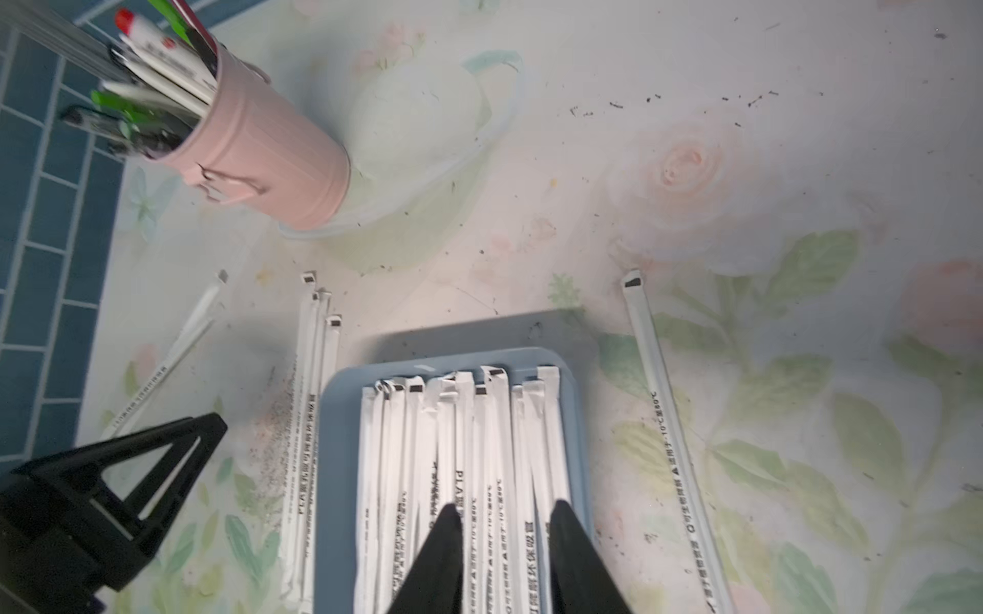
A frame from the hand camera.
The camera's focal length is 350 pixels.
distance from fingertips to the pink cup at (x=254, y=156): 29 cm
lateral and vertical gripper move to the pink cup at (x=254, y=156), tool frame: left by 18 cm, up by 7 cm
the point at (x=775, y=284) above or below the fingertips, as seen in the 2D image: above
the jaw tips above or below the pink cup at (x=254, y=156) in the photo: below
